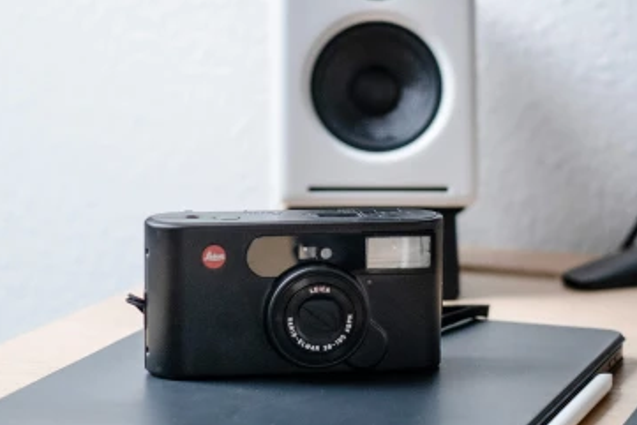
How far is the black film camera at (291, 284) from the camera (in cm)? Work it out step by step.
Endpoints: (144, 293), (442, 293)
True span ≈ 12.9 cm
Span in the image = 442 - 144 = 298 px
Focal length ≈ 1450 px
Distance from the camera = focal length * true span / span in the image = 1450 * 12.9 / 298 = 62.8 cm
